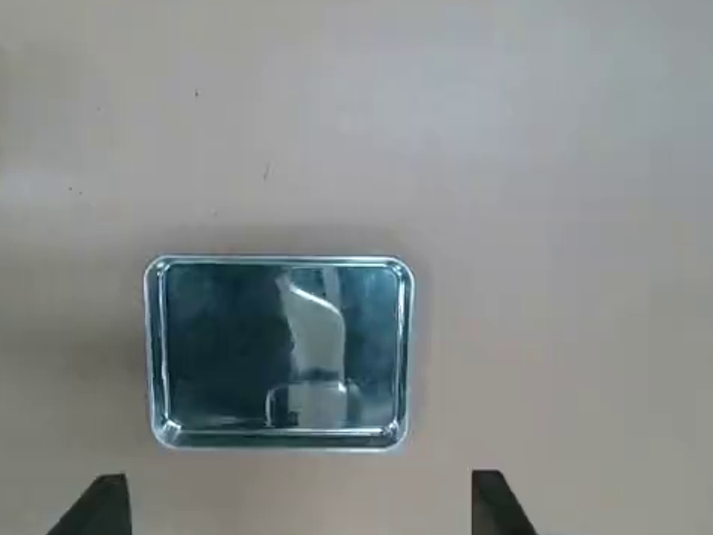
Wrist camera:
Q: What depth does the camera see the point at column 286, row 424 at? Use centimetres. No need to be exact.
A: 61 cm
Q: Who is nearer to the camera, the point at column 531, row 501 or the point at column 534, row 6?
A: the point at column 534, row 6
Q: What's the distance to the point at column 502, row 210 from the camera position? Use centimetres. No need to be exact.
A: 58 cm
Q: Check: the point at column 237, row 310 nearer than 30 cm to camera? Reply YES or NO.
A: NO
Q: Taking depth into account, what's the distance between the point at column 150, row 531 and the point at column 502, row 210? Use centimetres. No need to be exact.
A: 51 cm
